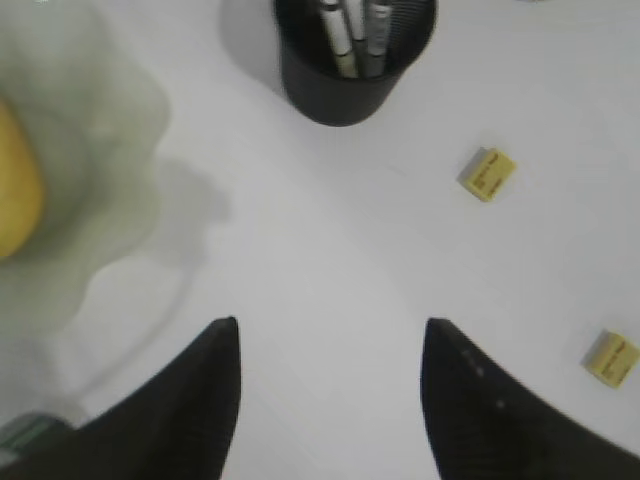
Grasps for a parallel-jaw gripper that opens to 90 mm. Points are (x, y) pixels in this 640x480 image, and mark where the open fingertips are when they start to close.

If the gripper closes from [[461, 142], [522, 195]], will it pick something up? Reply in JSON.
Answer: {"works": true}

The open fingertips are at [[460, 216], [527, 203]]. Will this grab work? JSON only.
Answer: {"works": false, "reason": "slips"}

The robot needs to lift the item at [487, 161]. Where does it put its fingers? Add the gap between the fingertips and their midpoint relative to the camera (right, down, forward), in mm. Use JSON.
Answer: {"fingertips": [[461, 156], [511, 194]], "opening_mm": 44, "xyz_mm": [117, -33, 347]}

